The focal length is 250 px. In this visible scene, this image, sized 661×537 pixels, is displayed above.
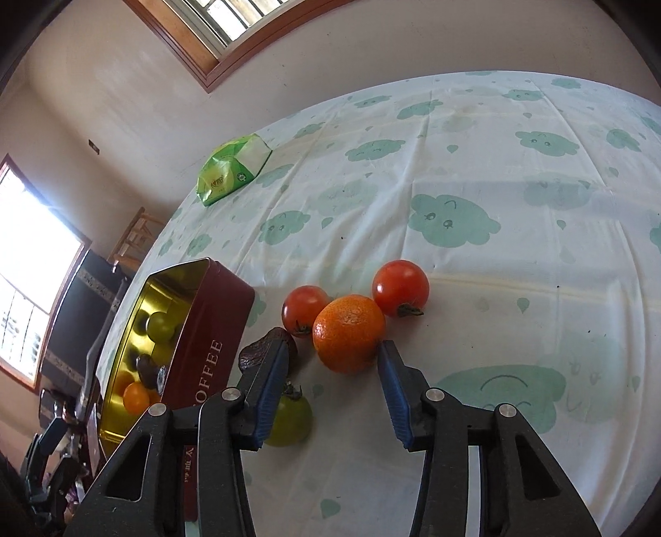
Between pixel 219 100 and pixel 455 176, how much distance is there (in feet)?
3.37

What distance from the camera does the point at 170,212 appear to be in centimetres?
202.7

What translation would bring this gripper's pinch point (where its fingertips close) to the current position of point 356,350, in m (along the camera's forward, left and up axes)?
(-0.016, -0.010, 0.004)

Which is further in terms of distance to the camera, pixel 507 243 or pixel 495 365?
pixel 507 243

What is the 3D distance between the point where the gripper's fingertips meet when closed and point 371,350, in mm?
22

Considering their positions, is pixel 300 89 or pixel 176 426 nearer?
pixel 176 426

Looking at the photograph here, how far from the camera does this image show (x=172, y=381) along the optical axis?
13.7 centimetres

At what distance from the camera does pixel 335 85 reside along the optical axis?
59.5 centimetres

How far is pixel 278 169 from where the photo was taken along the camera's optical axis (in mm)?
349

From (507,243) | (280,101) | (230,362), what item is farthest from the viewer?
(280,101)

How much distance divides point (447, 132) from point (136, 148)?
6.586ft

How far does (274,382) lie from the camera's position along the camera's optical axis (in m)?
0.09

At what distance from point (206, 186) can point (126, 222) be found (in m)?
2.70

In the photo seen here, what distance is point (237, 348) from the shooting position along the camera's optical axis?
0.19 m

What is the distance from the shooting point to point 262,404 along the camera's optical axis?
7.4 cm

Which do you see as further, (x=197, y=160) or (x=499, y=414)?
(x=197, y=160)

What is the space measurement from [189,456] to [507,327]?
0.23 m

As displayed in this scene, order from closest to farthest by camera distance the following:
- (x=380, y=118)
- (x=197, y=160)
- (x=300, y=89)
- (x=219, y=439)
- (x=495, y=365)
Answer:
1. (x=219, y=439)
2. (x=495, y=365)
3. (x=380, y=118)
4. (x=300, y=89)
5. (x=197, y=160)

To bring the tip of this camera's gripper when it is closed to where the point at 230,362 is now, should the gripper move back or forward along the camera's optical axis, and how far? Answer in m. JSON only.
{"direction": "forward", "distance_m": 0.055}

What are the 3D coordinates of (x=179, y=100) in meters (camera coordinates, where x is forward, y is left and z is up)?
(0.791, 0.698, 0.827)

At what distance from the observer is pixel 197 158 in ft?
3.81

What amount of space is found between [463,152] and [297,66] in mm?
692

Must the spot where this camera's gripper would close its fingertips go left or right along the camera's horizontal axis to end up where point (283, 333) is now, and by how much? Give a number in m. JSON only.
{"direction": "left", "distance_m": 0.030}

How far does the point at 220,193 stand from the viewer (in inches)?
15.52

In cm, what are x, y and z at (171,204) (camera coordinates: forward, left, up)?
(184.0, 139.8, 66.0)

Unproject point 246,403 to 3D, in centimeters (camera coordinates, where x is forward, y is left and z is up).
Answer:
(7.3, 2.8, -4.0)

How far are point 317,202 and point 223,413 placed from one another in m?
0.21
